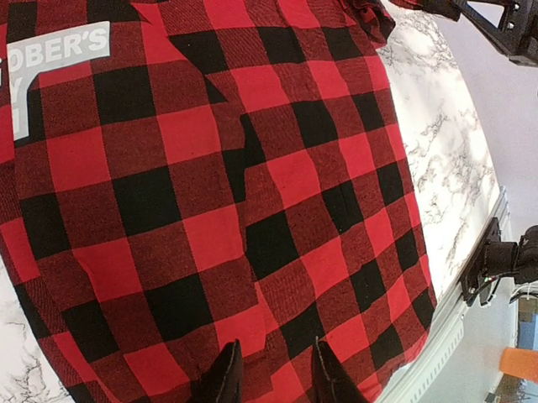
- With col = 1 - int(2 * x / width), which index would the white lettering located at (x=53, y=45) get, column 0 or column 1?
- column 1
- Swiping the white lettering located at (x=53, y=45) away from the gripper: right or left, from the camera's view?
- left
